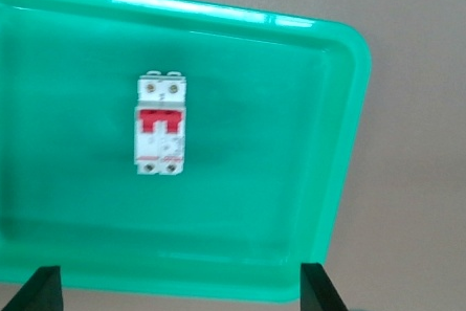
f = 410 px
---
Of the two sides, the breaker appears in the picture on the left.
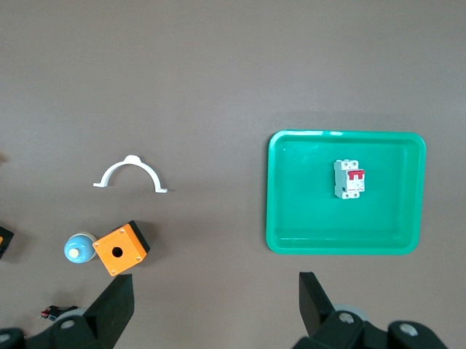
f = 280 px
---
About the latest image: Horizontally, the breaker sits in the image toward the right.
